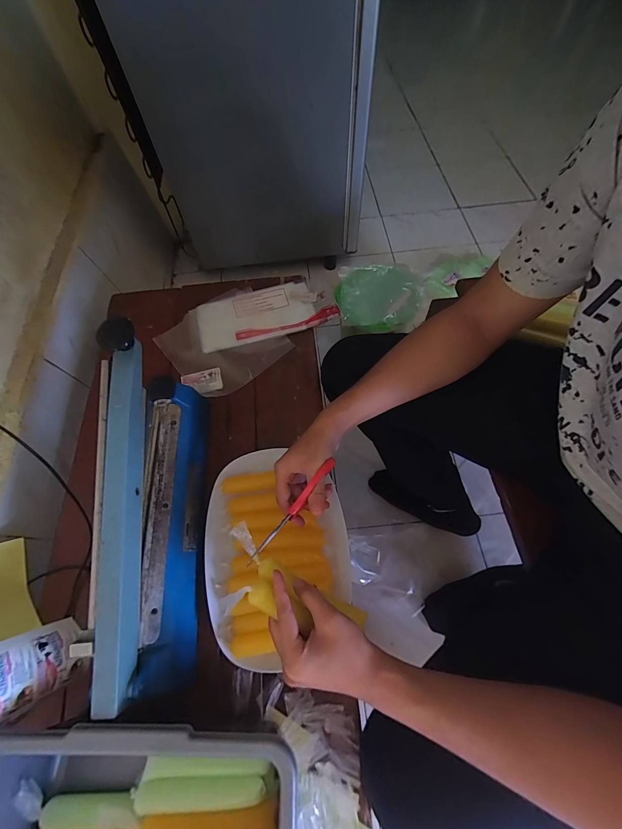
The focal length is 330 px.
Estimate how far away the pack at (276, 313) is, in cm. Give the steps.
Endpoints: (199, 338), (337, 305)
Actual size ≈ 28.2 cm
Apparent size = √((337 − 199)² + (338 − 305)²) = 142 px
Depth = focal length × actual size ÷ apparent size = 330 × 28.2 ÷ 142 = 65.5 cm
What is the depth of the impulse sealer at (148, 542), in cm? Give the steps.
Endpoints: (126, 318), (115, 718)
Actual size ≈ 49.2 cm
Apparent size = √((126 − 115)² + (718 − 318)²) = 400 px
Depth = focal length × actual size ÷ apparent size = 330 × 49.2 ÷ 400 = 40.6 cm
